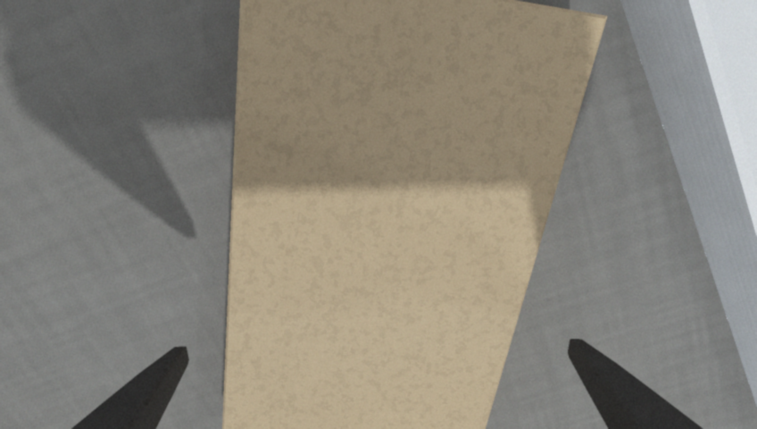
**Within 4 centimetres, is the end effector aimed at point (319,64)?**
no

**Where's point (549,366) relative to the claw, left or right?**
right

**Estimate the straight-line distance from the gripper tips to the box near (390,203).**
about 4.0 centimetres

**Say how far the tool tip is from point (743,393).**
about 15.2 centimetres

